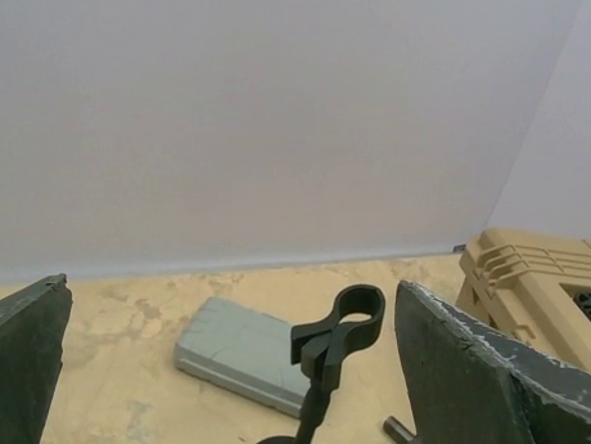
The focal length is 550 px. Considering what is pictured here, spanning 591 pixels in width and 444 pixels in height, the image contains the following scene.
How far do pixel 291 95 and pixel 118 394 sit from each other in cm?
48.0

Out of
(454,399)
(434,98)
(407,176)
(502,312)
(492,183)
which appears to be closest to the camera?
(454,399)

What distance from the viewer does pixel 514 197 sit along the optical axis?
3.690ft

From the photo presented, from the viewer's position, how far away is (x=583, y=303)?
644 mm

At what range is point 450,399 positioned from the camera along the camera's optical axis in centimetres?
10.8

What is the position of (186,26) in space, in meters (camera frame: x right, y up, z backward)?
(-0.144, 0.257, -0.711)

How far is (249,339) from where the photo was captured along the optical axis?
0.718 m

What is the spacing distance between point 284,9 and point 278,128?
17.8 centimetres

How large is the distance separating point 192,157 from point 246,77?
0.466 ft

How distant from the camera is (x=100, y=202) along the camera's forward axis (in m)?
0.794

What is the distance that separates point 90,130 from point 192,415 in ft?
1.289

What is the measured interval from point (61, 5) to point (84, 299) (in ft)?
1.309

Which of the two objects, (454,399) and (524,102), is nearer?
(454,399)

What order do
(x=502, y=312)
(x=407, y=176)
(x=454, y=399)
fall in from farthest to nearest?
(x=407, y=176)
(x=502, y=312)
(x=454, y=399)

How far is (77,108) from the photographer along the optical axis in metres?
0.708

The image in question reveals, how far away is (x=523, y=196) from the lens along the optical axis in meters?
1.103

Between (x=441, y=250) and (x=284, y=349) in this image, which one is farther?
(x=441, y=250)

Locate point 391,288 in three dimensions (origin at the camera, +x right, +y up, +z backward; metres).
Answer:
(0.165, -0.116, -0.981)

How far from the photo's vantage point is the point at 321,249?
1.024 metres

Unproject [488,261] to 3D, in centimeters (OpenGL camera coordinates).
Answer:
(24.7, -5.1, -72.5)

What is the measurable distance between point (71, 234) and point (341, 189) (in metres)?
0.451

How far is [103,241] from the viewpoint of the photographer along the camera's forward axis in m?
0.828

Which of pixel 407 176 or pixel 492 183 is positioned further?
pixel 492 183
